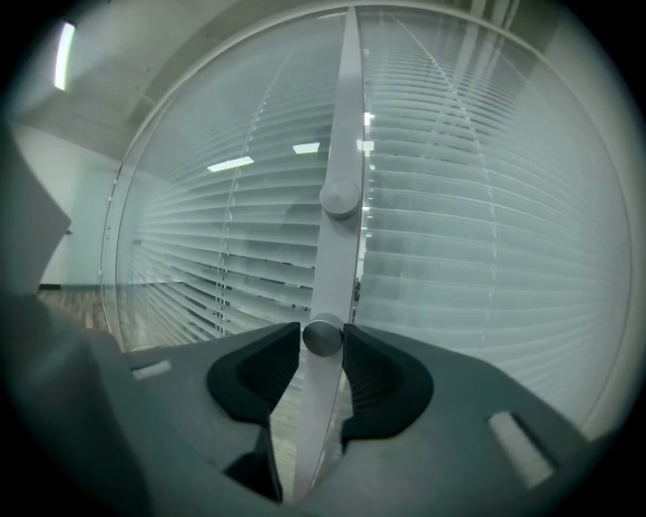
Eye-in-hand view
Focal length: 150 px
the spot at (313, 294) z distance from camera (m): 0.128
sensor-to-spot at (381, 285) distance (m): 0.138
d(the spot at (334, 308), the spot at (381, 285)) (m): 0.050
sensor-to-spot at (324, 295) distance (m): 0.123
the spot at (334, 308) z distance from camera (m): 0.123
